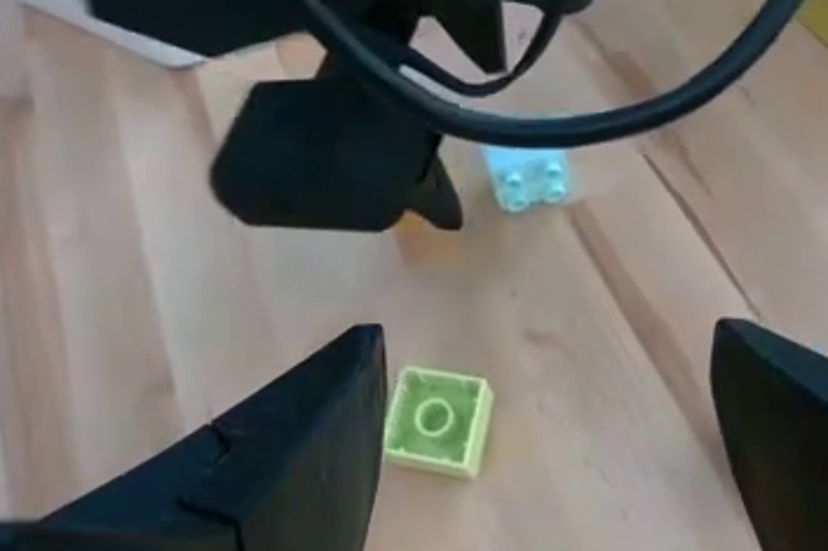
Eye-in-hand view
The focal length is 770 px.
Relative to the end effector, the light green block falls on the left.
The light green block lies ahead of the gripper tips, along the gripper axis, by 13.7 centimetres.
